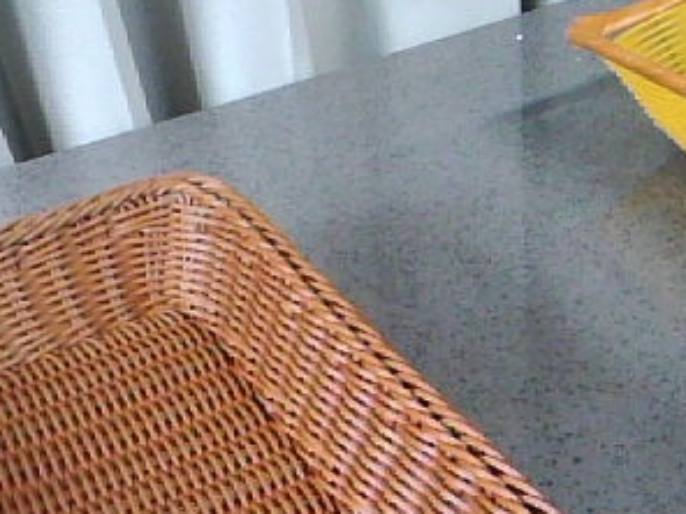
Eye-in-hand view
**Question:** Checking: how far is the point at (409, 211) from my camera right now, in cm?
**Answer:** around 62.3 cm

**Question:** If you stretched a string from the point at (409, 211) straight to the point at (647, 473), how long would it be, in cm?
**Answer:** around 23.1 cm

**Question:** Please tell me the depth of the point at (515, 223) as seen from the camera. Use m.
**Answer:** around 0.601 m

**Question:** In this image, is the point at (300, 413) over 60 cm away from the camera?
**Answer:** no

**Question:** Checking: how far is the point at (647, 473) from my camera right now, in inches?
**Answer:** around 17.2 in

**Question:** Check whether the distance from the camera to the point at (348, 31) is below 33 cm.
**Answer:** no

